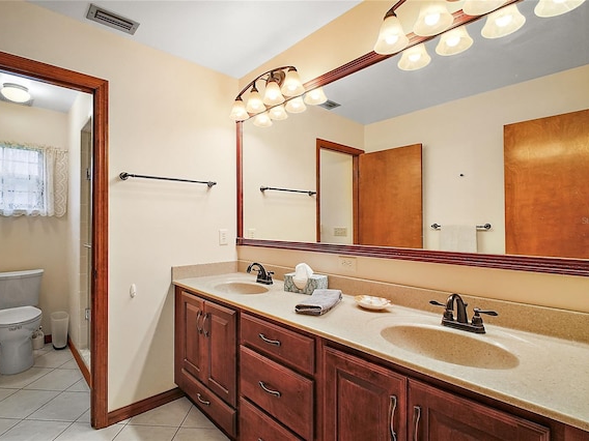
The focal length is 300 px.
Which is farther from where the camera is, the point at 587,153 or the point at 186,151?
the point at 186,151

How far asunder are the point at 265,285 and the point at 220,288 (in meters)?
0.32

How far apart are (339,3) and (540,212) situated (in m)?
1.48

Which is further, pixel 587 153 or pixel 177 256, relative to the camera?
pixel 177 256

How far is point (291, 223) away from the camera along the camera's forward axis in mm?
2201

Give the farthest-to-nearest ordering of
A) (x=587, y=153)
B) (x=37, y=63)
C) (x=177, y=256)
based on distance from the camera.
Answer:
1. (x=177, y=256)
2. (x=37, y=63)
3. (x=587, y=153)

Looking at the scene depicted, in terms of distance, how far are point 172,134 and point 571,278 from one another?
7.65 ft

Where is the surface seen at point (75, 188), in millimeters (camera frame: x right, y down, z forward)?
(-2172, -313, 2941)

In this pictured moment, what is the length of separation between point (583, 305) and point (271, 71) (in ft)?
6.62

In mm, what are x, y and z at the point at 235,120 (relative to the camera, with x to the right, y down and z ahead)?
(-490, -833, 2508)

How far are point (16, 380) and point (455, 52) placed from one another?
3760 millimetres

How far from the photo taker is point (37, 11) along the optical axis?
1.67 m

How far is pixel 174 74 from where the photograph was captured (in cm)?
220

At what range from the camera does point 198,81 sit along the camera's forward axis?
233 cm

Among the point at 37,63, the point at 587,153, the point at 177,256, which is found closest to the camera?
the point at 587,153

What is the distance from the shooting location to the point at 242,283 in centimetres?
212

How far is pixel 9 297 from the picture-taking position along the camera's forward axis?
2.79 metres

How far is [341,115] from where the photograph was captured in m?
1.87

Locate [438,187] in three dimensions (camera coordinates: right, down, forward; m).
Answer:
(0.68, -0.15, 1.45)

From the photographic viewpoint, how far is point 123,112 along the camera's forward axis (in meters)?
1.98

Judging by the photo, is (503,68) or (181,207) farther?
(181,207)

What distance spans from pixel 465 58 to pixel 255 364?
172 centimetres

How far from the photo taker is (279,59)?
2225 mm
